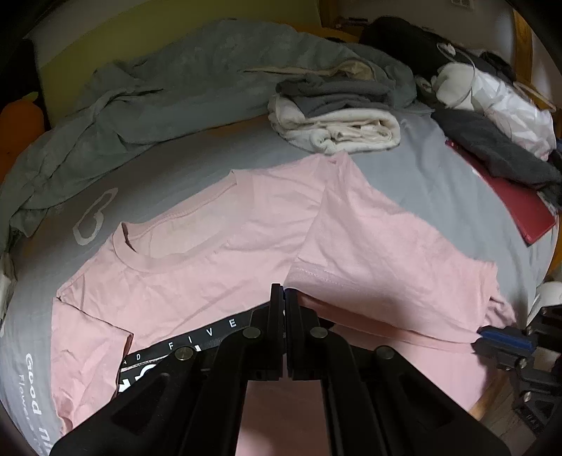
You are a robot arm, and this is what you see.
Query: Which is the more distant of the spot at (212, 319) and the spot at (142, 194)?
Result: The spot at (142, 194).
Query: Report the depth value at the spot at (357, 252). In meters, please.
Result: 0.155 metres.
Query: Please tell me the depth of the spot at (311, 337) as seen from the camera. In meters, please.
Result: 0.074 metres.
Query: How far does the spot at (182, 129) lie from the point of view of this shot in meters?
Result: 0.376 metres.
Query: Need the closer of the spot at (108, 319) and the spot at (185, 62) to the camera.
Result: The spot at (108, 319).
Query: what is distance between the spot at (182, 129) and the spot at (311, 337)
In meters, please.
Result: 0.450 metres.
Query: distance the spot at (357, 252) and the spot at (212, 319)
In meters, please.
Result: 0.121 metres.
